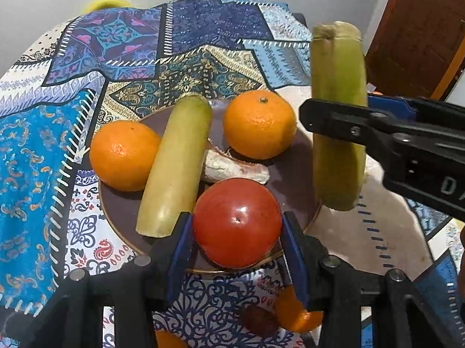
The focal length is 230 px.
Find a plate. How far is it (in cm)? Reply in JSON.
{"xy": [290, 170], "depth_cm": 20.4}
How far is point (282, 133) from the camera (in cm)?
18.9
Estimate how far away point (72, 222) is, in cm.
14.4
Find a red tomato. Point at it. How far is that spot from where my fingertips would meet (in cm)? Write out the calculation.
Where the fingertips would meet: pixel (239, 218), depth ≈ 13.1 cm
Red tomato: pixel (237, 215), depth ≈ 9.9 cm
Ahead = object depth − fingertip depth = 9.9 − 13.1 = -3.2 cm
Right of the fingertips ≈ -0.1 cm
Down from the fingertips ≈ -1.0 cm
Total distance = √(ahead² + right² + down²) = √((-3.2)² + (-0.1)² + (-1.0)²) = 3.4 cm
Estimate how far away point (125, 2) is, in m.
0.83
